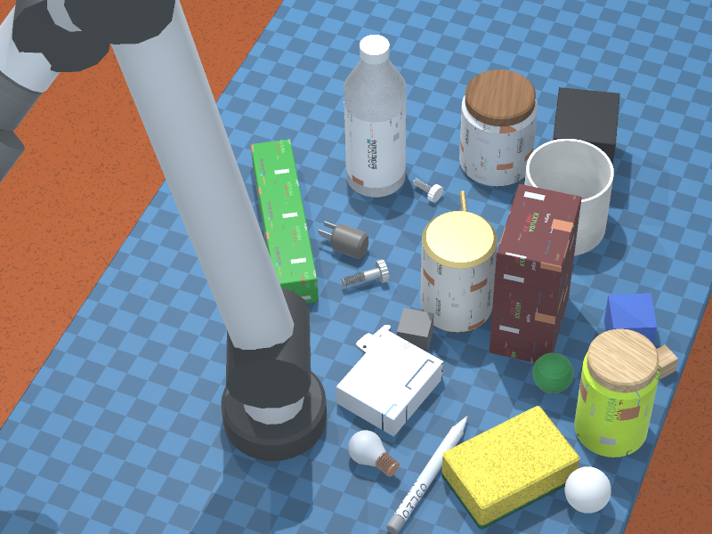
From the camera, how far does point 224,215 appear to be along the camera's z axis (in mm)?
1377

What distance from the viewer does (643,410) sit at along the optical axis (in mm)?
1561

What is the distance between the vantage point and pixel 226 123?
191.0cm

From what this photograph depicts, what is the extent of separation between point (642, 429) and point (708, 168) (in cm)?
38.9

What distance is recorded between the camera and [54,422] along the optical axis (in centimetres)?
165.3

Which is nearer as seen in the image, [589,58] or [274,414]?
[274,414]

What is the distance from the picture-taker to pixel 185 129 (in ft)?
4.250

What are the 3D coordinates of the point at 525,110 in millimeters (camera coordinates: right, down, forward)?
(177, -163, 1764)

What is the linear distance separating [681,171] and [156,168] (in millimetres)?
1124

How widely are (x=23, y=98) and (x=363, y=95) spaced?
0.467 meters

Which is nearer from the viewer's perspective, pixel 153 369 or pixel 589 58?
pixel 153 369

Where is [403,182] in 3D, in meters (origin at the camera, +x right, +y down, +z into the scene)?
(0.052, -0.093, 1.846)

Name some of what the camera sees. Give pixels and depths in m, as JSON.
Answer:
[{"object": "block", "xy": [416, 327], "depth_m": 1.681}, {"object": "ball", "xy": [553, 373], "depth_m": 1.637}]

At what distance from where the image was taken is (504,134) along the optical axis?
5.814 feet

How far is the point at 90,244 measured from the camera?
2643 millimetres

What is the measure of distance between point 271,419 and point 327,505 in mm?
96

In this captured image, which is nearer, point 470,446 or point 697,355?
point 470,446

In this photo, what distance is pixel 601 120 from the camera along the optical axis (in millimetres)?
1789
